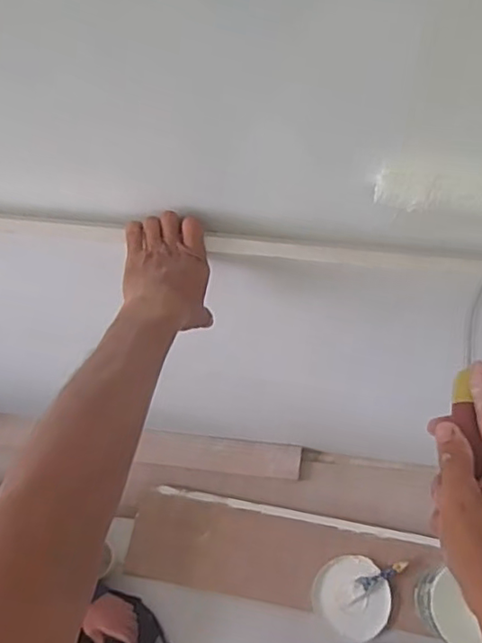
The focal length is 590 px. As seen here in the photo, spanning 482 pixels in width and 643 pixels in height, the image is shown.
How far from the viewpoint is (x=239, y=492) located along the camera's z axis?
142.9 cm

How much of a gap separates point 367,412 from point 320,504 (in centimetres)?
40.0

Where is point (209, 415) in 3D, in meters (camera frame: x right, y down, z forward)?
(-0.062, 0.184, 1.173)

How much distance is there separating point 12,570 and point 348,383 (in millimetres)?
886

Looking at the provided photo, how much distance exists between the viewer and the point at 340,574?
1.302 metres

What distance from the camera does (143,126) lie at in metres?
0.618

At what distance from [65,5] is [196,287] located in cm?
29.1

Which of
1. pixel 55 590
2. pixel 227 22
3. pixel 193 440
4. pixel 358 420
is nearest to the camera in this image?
pixel 55 590

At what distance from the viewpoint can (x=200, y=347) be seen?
3.580ft

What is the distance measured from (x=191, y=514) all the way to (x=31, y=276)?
0.822 meters

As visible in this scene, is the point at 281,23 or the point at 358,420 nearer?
the point at 281,23

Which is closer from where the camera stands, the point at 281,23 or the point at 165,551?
the point at 281,23

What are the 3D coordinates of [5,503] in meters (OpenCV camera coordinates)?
(-0.124, 0.096, 0.323)

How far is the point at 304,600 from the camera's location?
130.0 centimetres

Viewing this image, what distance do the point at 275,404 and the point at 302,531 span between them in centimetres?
36.8

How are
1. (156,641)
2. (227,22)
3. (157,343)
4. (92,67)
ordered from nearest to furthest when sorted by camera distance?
(157,343) < (92,67) < (227,22) < (156,641)

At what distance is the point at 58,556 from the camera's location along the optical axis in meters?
0.313

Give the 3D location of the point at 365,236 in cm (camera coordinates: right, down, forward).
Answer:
(13.6, -9.3, 63.3)

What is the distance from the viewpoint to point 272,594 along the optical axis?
1.314 m

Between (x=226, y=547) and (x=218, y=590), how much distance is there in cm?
9.0

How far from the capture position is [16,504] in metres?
0.322

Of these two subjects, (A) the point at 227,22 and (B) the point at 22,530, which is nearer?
(B) the point at 22,530

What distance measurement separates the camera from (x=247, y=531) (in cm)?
135.5
